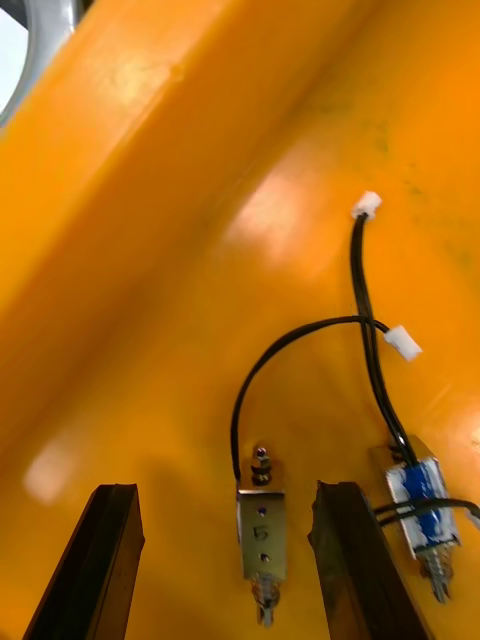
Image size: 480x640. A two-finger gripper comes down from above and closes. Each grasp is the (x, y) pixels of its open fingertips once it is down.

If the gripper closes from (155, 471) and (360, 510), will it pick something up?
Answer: No

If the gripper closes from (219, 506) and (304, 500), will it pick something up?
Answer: Yes

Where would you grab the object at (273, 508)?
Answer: [[206, 524], [320, 515]]

